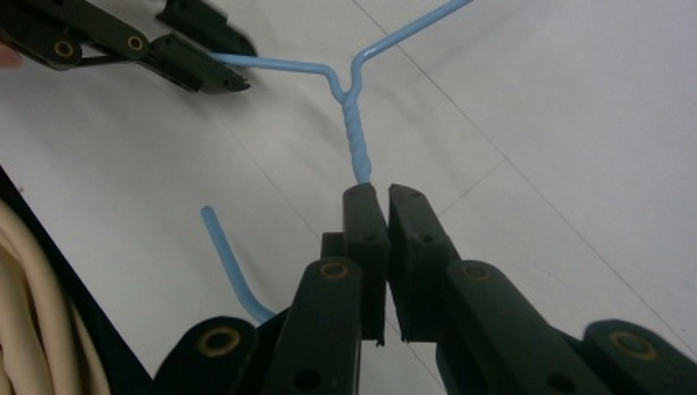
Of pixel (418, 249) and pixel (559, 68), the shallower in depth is pixel (418, 249).
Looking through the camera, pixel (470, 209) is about 6.6 inches away.
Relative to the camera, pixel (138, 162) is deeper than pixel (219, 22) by 1.3 inches.
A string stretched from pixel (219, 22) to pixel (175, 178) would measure 3.1 inches.
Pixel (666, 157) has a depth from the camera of 6.4 inches.
